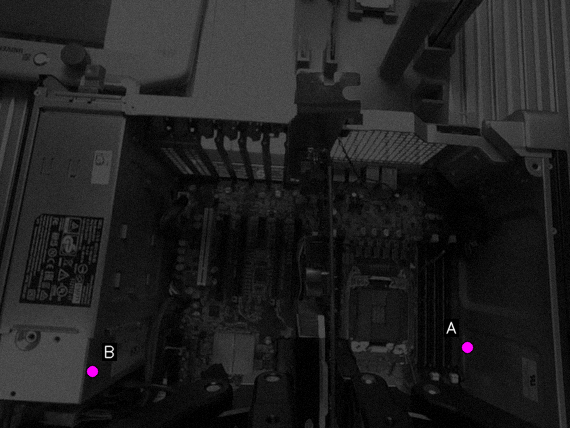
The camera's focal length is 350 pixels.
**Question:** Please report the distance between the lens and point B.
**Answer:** 24.8 cm

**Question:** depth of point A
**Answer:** 37.2 cm

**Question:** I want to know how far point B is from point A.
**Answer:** 35.7 cm

